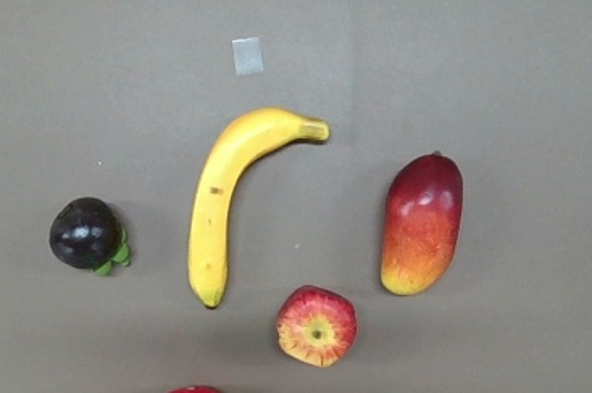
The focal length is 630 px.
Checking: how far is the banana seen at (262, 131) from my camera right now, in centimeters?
52.5 cm
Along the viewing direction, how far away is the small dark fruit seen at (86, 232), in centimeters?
51.7 cm
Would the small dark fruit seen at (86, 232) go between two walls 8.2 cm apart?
yep
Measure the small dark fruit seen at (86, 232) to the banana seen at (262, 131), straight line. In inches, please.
6.7 in
